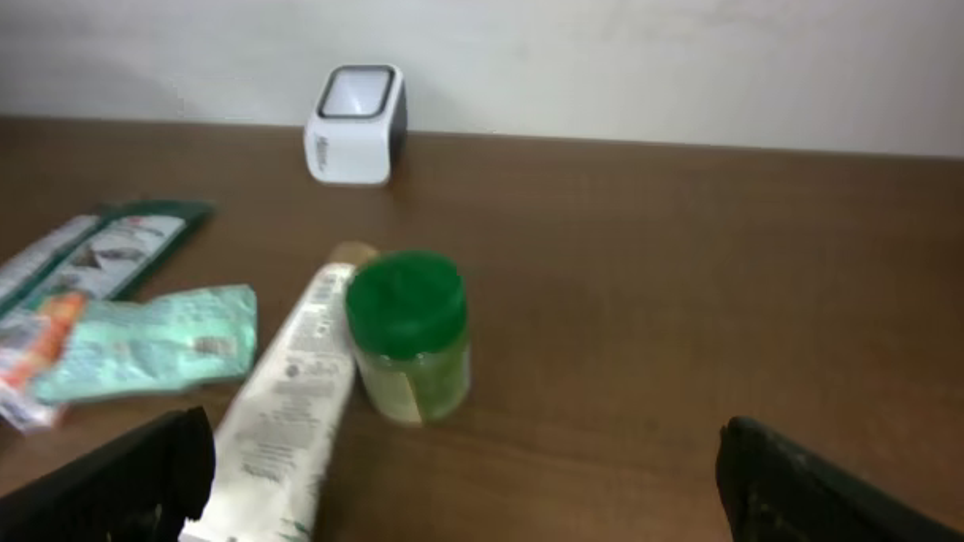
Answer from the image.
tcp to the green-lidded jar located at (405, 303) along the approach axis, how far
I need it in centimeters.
16.5 cm

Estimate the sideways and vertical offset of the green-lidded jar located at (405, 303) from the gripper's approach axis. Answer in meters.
left 0.026 m / down 0.065 m

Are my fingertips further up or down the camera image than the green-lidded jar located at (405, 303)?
down

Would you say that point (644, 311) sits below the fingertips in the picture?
no

